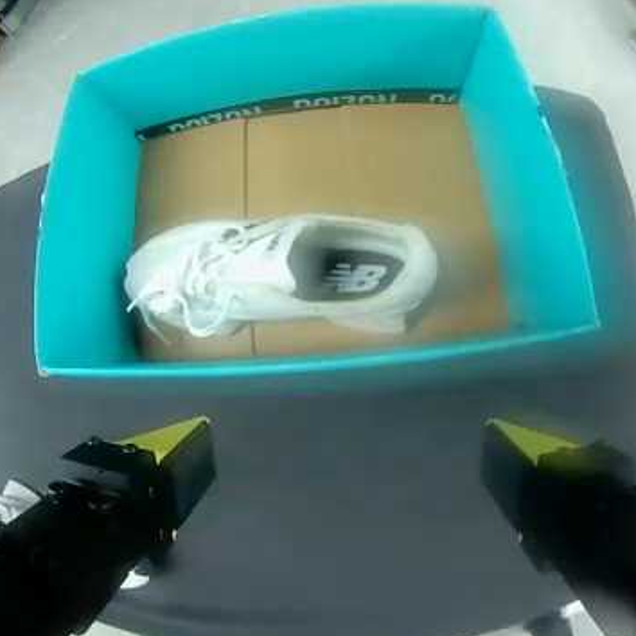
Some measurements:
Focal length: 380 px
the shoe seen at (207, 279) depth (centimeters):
27.9
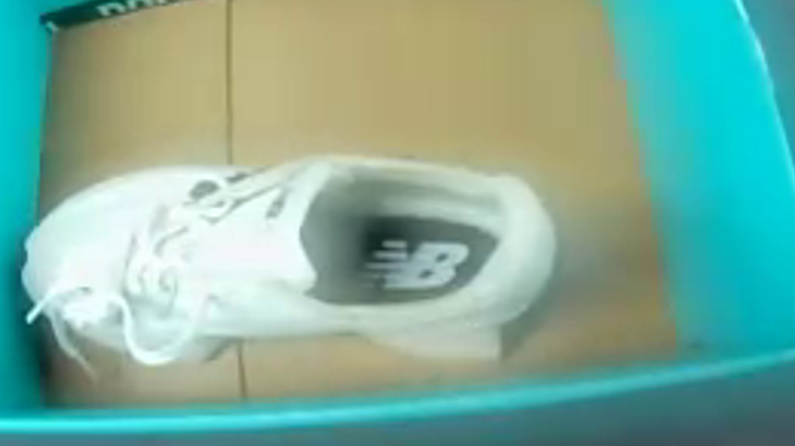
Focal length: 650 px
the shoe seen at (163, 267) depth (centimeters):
27.9
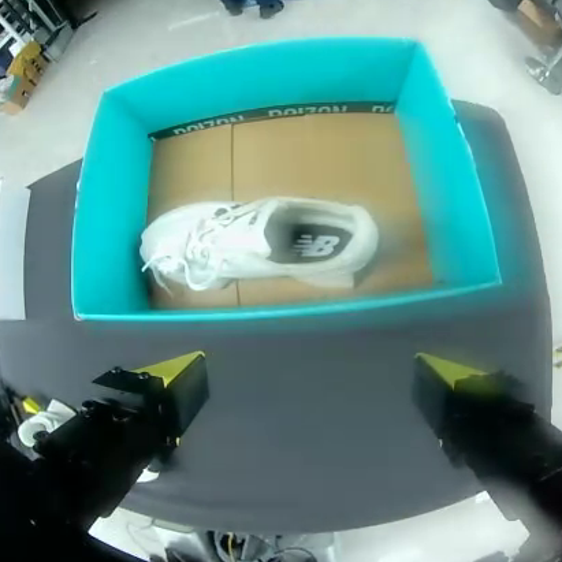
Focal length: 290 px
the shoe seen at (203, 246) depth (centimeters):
27.9
